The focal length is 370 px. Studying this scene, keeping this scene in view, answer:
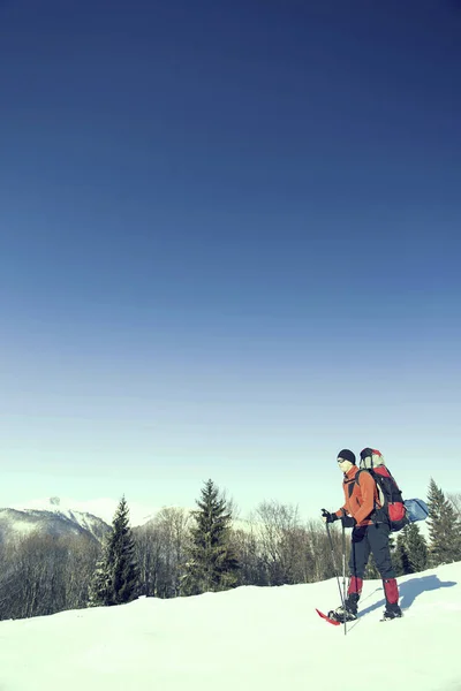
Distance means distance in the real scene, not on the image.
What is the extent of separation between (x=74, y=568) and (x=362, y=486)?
64.8 m

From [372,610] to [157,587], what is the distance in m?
52.4

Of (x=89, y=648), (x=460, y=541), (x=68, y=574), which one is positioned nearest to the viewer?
(x=89, y=648)

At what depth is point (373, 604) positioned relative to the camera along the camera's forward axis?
20.7 feet

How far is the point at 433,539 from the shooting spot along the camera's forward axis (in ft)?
148

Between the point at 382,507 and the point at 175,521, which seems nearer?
the point at 382,507

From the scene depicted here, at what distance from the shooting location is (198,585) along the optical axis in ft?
96.9

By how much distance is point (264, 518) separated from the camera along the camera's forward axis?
2206 inches

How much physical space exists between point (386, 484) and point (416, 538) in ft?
143

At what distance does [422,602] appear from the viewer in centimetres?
584

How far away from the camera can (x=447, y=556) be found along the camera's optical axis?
42.7 m

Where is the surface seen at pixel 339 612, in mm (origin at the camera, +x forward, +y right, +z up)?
(5172, 1507, -3691)

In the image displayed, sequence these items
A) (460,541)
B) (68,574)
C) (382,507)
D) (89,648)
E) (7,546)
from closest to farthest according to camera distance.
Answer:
(89,648), (382,507), (460,541), (68,574), (7,546)

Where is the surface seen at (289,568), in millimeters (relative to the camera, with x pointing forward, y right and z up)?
(44500, 7065, -26544)

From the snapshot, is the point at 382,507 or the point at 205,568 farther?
the point at 205,568

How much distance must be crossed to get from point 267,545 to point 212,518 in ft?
75.3

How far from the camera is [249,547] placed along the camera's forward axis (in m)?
51.8

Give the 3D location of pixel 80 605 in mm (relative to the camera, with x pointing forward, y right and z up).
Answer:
(49000, -19712, -34061)

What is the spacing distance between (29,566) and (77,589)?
8.39 metres

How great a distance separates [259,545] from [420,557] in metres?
21.8

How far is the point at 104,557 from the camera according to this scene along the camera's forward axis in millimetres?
30656

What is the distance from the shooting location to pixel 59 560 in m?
61.0
